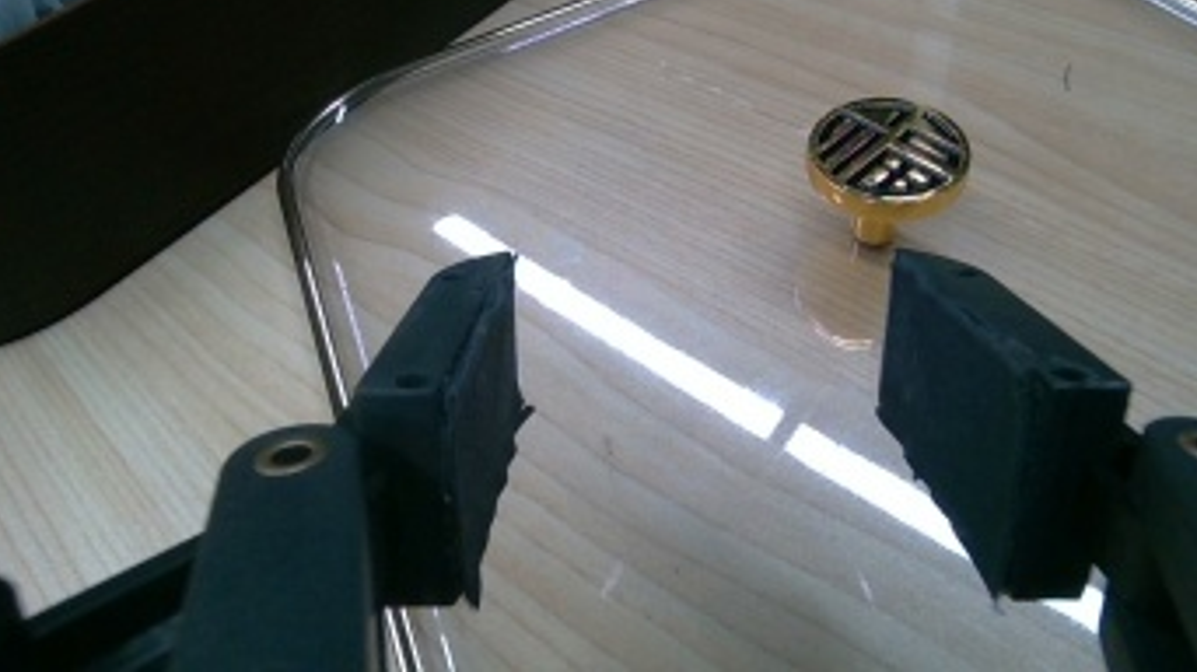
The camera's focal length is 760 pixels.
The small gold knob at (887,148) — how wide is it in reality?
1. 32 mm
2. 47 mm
1.
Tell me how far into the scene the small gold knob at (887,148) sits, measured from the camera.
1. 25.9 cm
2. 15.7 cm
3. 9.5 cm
2.
